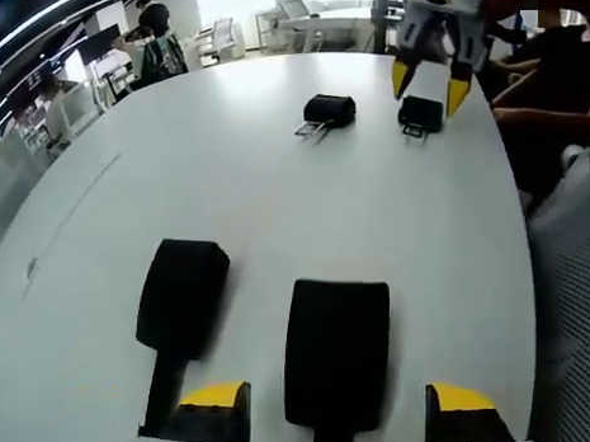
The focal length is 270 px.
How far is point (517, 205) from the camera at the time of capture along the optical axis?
0.560 ft

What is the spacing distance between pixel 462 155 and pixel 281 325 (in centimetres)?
22.3

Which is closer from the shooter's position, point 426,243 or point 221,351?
point 221,351

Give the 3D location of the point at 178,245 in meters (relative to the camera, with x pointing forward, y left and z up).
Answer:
(0.163, 0.076, -0.014)

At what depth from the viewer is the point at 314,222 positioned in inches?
7.58

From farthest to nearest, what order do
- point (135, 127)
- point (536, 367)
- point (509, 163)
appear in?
point (135, 127) → point (509, 163) → point (536, 367)

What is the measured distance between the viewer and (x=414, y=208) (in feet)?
0.61

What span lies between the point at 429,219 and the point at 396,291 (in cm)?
6.5

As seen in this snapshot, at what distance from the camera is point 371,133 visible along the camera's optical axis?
25.8 cm

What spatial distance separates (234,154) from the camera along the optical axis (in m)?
0.27

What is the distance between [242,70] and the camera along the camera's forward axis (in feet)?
1.67

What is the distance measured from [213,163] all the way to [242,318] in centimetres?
17.5

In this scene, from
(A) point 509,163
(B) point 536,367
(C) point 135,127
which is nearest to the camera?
(B) point 536,367

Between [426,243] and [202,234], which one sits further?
[202,234]

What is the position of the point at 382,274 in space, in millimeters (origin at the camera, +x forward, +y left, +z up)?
(156, -53, -33)

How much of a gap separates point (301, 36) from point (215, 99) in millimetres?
1487

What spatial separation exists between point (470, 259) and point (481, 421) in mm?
120

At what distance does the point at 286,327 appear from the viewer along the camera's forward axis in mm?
146

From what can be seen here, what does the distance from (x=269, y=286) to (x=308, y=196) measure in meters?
0.08

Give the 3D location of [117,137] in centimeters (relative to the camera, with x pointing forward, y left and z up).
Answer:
(43.2, 35.6, 17.4)

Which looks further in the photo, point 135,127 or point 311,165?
point 135,127

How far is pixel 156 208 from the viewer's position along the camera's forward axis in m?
0.24

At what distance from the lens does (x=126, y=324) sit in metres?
0.17
